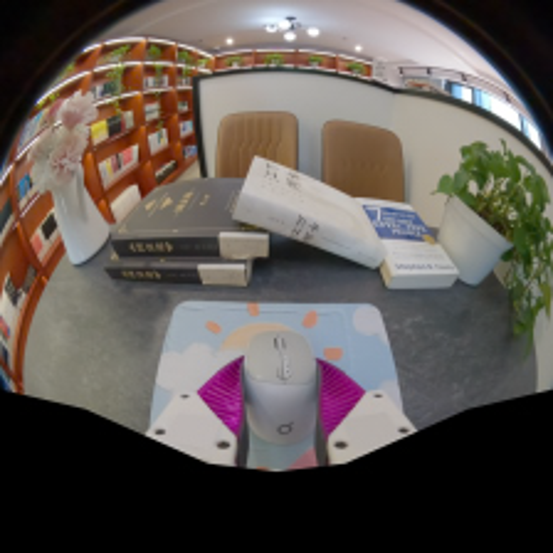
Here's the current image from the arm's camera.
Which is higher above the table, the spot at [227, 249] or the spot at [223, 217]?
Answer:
the spot at [223, 217]
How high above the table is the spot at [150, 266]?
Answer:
1.1 inches
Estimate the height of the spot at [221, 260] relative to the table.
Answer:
1.2 inches
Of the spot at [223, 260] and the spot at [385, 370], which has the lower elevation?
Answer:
the spot at [385, 370]
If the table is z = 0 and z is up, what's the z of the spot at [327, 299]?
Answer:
0.0 inches
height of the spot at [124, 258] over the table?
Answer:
1.3 inches
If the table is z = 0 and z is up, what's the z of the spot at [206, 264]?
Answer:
1.2 inches
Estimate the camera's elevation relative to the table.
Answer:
8.3 inches
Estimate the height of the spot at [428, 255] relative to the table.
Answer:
1.2 inches
